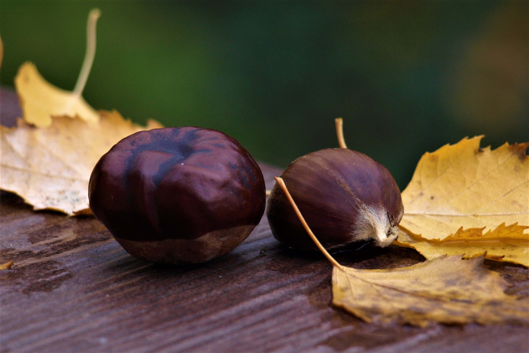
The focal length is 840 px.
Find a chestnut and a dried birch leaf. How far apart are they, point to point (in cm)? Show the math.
Chestnut: at (177, 193), depth ≈ 13.3 cm
Dried birch leaf: at (47, 99), depth ≈ 22.5 cm
Offset across the image ≈ 5.0 cm
Depth offset = 22.5 - 13.3 = 9.2 cm
Straight-line distance = √(offset across the image² + depth offset²) = √(5.0² + 9.2²) = 10.5 cm
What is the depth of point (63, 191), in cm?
17.4
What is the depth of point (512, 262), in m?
0.14
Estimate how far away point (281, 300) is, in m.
0.13
